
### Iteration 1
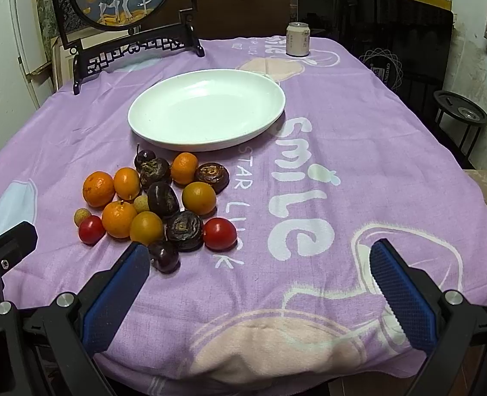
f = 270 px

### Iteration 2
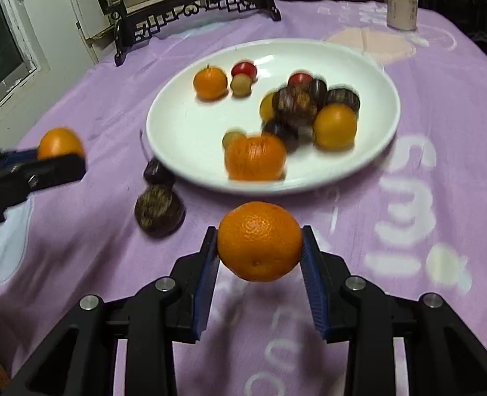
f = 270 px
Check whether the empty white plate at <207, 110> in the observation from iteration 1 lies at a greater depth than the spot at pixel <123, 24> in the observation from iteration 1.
no
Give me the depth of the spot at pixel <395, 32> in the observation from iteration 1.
1.047 m
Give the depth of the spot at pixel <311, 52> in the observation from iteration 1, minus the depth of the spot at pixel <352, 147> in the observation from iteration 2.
0.427 m
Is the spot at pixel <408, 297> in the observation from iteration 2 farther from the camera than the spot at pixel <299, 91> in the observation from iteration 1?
no
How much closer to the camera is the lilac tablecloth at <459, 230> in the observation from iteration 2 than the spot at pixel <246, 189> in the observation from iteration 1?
0.161 m
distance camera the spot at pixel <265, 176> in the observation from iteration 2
0.184 m
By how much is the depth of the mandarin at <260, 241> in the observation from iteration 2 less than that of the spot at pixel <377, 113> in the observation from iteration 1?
0.297 m
